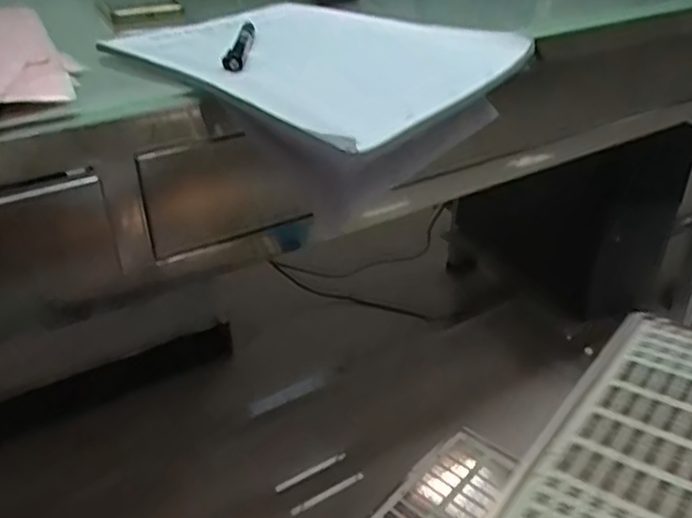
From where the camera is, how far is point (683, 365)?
0.41 metres

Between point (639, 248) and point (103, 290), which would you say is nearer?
point (103, 290)

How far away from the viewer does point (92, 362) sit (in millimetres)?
1195

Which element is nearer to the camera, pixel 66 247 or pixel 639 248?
pixel 66 247

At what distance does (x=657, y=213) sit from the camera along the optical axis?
1173 millimetres

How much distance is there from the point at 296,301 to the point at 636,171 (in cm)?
70.4

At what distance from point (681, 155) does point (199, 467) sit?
1.02 m

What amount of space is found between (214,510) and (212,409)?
0.659 ft

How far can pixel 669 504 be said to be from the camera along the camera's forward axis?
0.32 meters

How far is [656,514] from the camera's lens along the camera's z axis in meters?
0.32

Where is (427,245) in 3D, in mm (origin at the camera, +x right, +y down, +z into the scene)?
(199, -34, 1569)

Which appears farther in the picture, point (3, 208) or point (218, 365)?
point (218, 365)

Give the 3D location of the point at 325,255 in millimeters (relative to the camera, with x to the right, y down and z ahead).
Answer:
(-44, -8, 1381)

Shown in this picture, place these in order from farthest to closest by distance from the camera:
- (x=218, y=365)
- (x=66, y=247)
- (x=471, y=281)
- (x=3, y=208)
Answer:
1. (x=471, y=281)
2. (x=218, y=365)
3. (x=66, y=247)
4. (x=3, y=208)

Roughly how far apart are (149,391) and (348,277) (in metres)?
0.50

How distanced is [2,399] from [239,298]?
44.9cm

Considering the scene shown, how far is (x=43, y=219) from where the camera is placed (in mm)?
455

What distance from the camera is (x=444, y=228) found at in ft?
5.12

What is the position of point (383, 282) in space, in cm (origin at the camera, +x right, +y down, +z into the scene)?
(9.1, 5.8, 156.1)

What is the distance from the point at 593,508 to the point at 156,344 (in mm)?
1079

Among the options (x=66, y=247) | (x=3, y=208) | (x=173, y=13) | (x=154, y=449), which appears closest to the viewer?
(x=3, y=208)

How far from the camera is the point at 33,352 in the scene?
0.98 meters

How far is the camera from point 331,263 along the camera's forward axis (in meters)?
1.41
